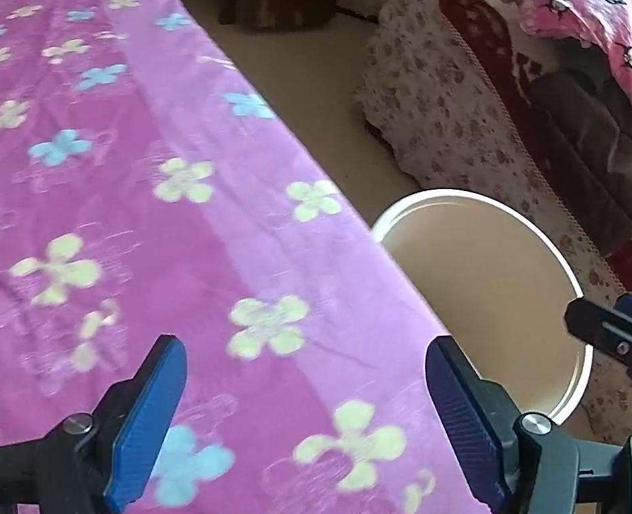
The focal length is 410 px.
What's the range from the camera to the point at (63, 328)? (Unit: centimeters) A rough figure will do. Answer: Somewhere near 17 cm.
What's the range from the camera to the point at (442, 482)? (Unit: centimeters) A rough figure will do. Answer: Somewhere near 17 cm.
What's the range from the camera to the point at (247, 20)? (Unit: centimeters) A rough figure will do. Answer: Somewhere near 118 cm.
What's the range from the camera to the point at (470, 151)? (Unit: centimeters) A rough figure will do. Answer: Somewhere near 73 cm.
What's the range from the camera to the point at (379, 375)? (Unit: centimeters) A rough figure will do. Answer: Somewhere near 20 cm.
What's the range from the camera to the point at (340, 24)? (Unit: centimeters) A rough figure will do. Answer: Somewhere near 139 cm.
